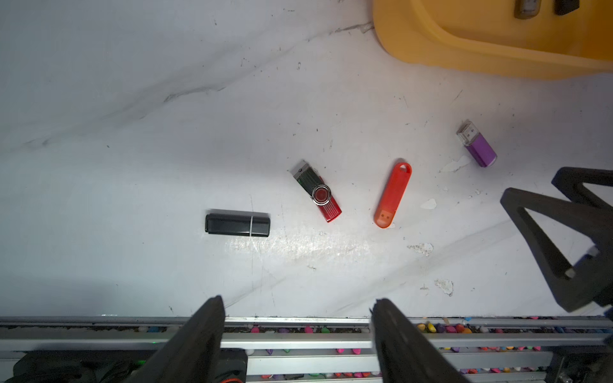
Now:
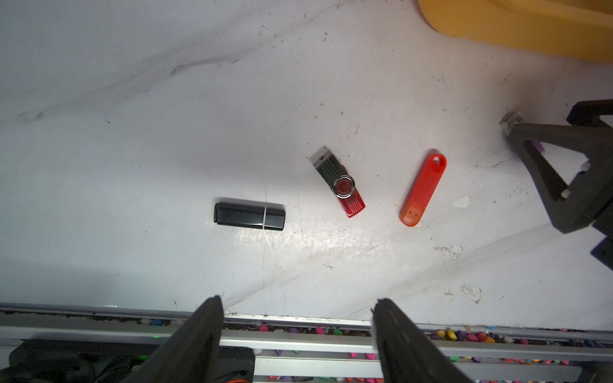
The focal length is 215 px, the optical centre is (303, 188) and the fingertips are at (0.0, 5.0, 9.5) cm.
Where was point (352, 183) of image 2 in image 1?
[329, 191]
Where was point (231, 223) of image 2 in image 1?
[221, 232]
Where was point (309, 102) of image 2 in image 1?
[288, 122]
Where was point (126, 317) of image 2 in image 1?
[124, 326]
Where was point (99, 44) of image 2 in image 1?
[98, 79]
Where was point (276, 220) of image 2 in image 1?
[262, 227]
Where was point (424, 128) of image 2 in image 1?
[391, 140]
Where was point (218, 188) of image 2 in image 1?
[208, 200]
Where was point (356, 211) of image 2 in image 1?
[333, 216]
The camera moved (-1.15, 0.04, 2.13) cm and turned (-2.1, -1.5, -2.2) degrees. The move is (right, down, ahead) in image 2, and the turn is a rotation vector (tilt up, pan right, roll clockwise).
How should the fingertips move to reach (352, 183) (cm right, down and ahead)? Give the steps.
In image 1: (329, 191)
Lens distortion: small
Without the rotation = (329, 191) rotated by (2.1, 1.5, 2.2) degrees = (335, 184)
Disparity in x = 335 - 352 = -17 px
Pixels from centre = 335 - 303 = 32 px
Depth = (focal length × move right - pixels from centre × move ahead) / disparity = (215 × (-1.15) - 32 × 2.13) / (-17) = (-247.25 - 68.16) / (-17) = -315.41 / (-17) = 18.6 cm
Right of the camera = (x - centre x) × depth / focal length = (352 - 303) × 18.6 / 215 = 4.2 cm
Down from the camera = (y - centre y) × depth / focal length = (183 - 188) × 18.6 / 215 = -0.4 cm
Offset = (right, down, depth) - fingertips = (4.2, -0.4, 18.6) - (0.0, 5.0, 9.5) = (4.2, -5.4, 9.1) cm
If I closed now, would that point be between the fingertips? no
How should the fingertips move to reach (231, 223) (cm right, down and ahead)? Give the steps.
In image 1: (221, 232)
Lens distortion: small
Without the rotation = (221, 232) rotated by (2.1, 1.5, 2.2) degrees = (226, 220)
Disparity in x = 226 - 231 = -5 px, too small to triangulate
Depth ≈ 17.3 cm
Right of the camera ≈ -5.8 cm
Down from the camera ≈ 2.6 cm
Offset = (right, down, depth) - fingertips = (-5.8, 2.6, 17.3) - (0.0, 5.0, 9.5) = (-5.8, -2.4, 7.8) cm
If I closed now, would that point be between the fingertips? no
